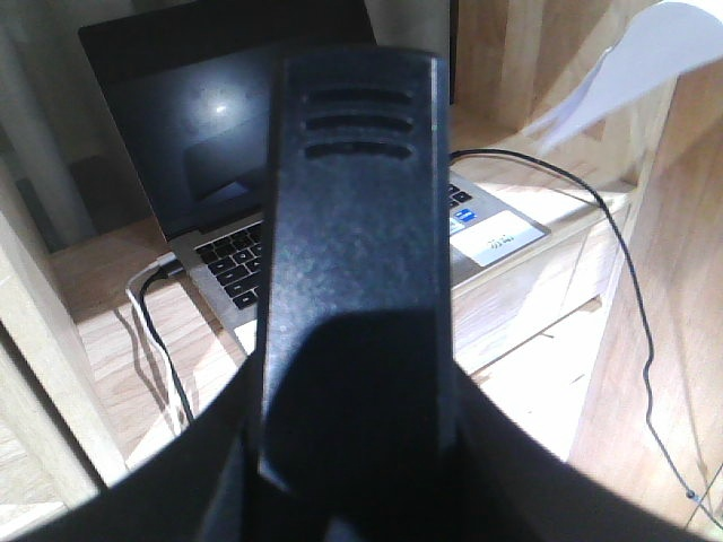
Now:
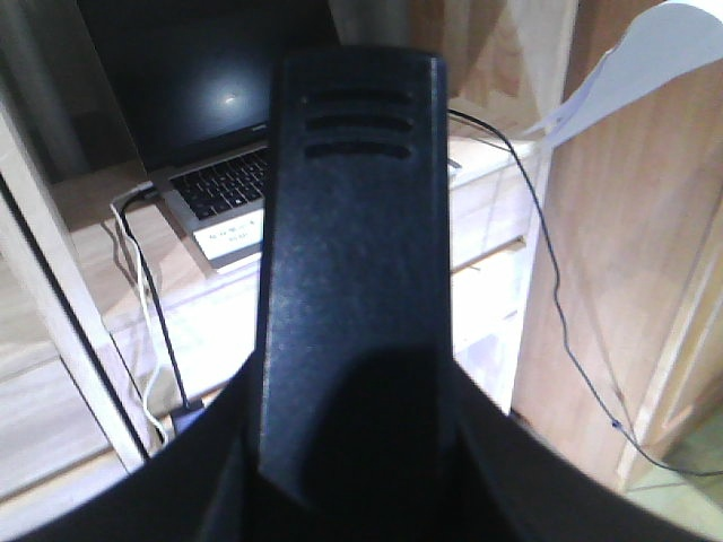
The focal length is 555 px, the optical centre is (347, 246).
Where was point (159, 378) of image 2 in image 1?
hidden
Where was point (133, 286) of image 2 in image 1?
[162, 407]
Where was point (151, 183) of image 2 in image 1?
[174, 255]
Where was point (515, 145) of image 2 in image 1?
[604, 197]
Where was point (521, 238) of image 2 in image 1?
[597, 297]
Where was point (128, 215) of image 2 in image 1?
[147, 298]
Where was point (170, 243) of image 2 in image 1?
[203, 340]
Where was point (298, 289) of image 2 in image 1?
moved
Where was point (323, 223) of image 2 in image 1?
moved
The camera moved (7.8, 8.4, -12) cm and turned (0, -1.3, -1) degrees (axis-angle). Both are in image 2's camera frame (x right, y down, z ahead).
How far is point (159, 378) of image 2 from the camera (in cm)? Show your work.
In image 1: hidden, so can't triangulate
Estimated depth ≈ 59.1 cm
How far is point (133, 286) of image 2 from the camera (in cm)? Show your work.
In image 1: (162, 407)
Lens distortion: small
Corrected for the turn = (162, 407) rotated by (0, 1.3, 1) degrees = (173, 403)
Shift in y = 403 − 286 = 117 px
Pixels from centre = 403 − 246 = 157 px
Depth = (focal length × move down − pixels from centre × move ahead) ÷ shift = (555 × 8.4 − 157 × (-12)) ÷ 117 = (4662 − (-1884)) ÷ 117 = 6546 ÷ 117 = 55.9 cm
